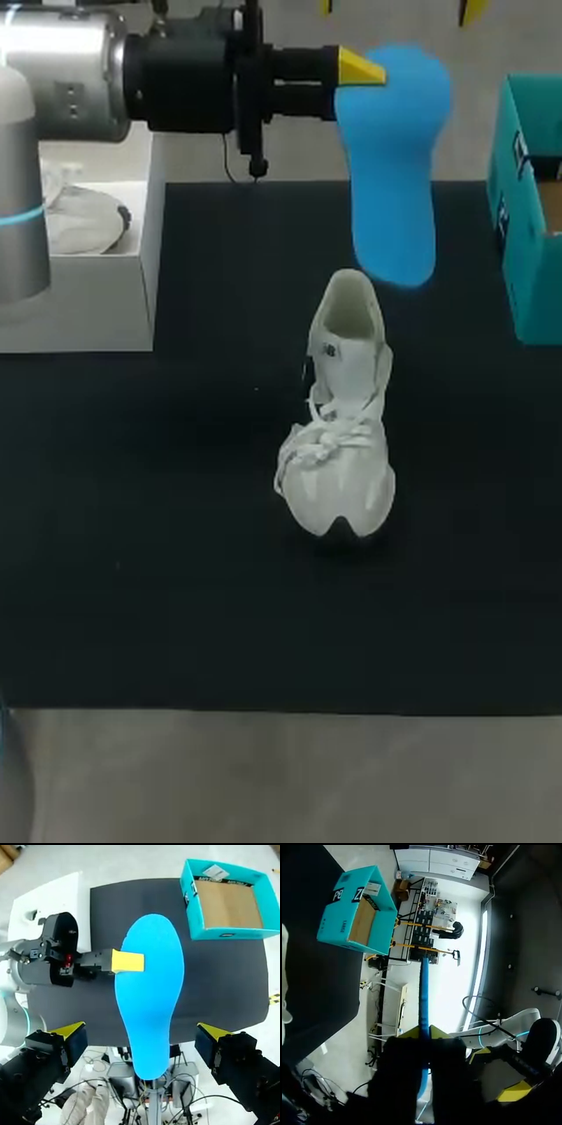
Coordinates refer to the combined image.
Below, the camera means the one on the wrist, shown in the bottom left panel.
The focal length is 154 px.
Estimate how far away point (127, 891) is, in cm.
59.5
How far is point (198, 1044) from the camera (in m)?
0.099
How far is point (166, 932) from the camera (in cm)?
18.9
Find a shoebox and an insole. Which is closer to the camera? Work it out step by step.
Shoebox: pixel (198, 909), depth ≈ 43.2 cm
Insole: pixel (150, 996), depth ≈ 18.6 cm
Comparison: 18.6 < 43.2
Closer: insole
